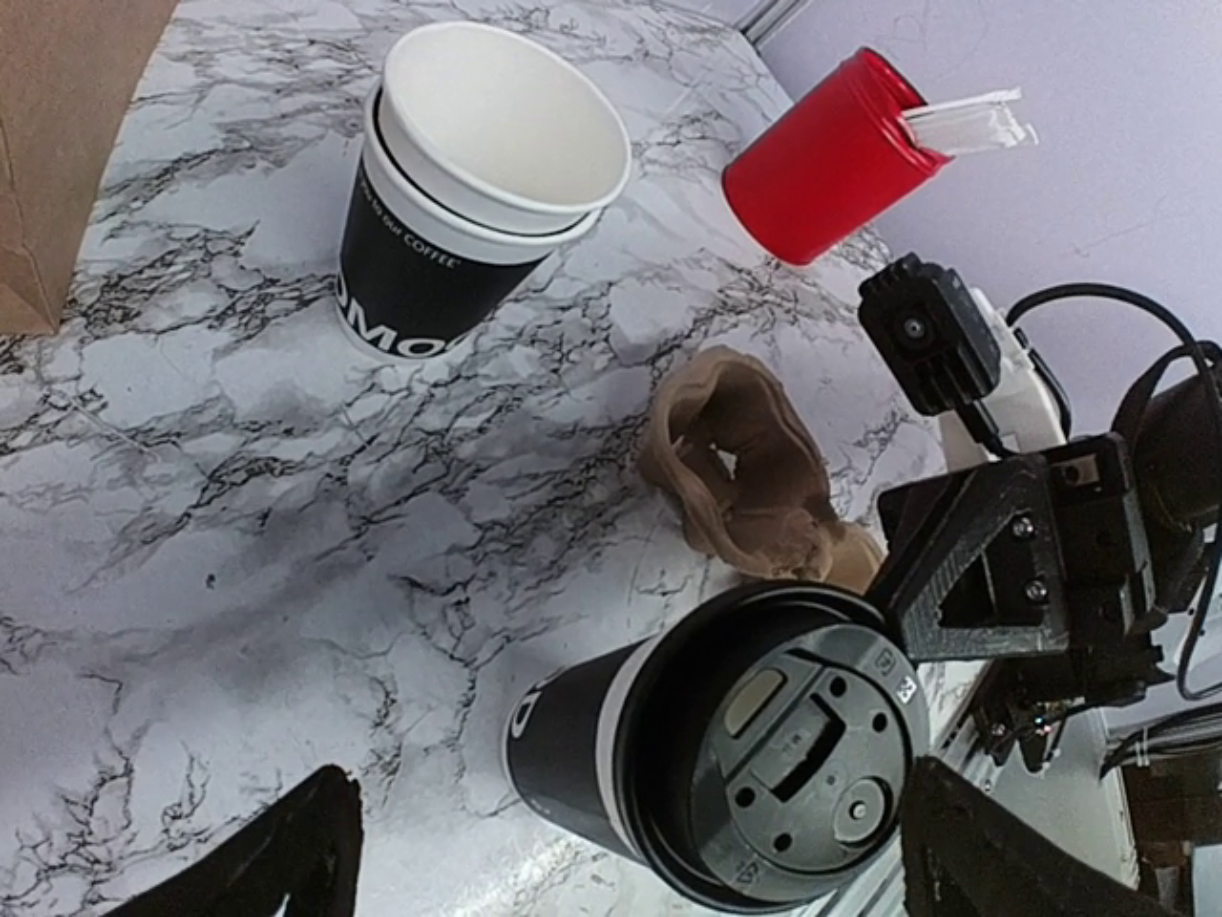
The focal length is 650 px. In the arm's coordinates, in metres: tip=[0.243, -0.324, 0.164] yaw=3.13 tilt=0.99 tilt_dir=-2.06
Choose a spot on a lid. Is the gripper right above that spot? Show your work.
Lid: pixel (793, 767)
Where the gripper would land: (392, 757)
Gap right in the image ≈ 0.058 m
Gap up in the image ≈ 0.003 m
Image right, in the arm's axes = (cos(yaw), sin(yaw)) = (cos(3.13), sin(3.13)) = (-1.000, 0.012)
Image up, in the arm's axes = (-sin(yaw), cos(yaw)) = (-0.012, -1.000)
Move = gap right × image right + gap up × image up = 0.058 × (-1.000, 0.012) + 0.003 × (-0.012, -1.000) = (-0.058, -0.002) m
New position = tip + move = (0.243, -0.324) + (-0.058, -0.002) = (0.185, -0.326) m
Distance to move = √((-0.058)² + (-0.002)²) = 0.058 m
Lined up (within 0.02 m)? 0.058 ≥ 0.02, so no
